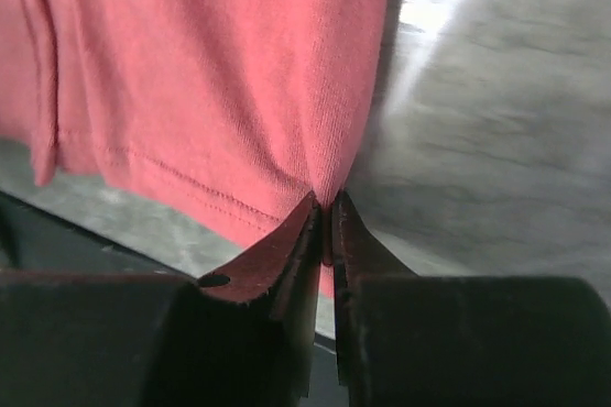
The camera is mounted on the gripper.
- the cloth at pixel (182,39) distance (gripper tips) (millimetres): 73
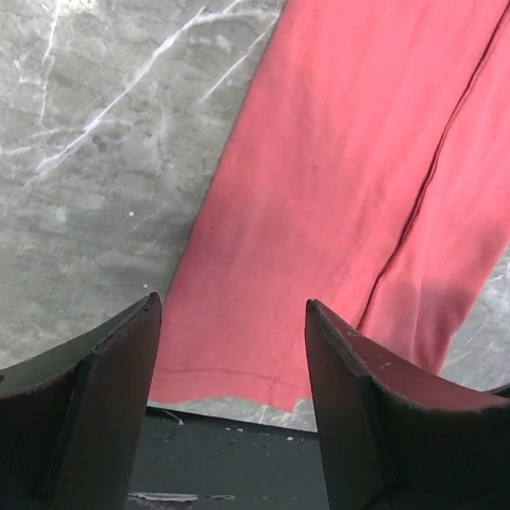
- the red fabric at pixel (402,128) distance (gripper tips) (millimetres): 189
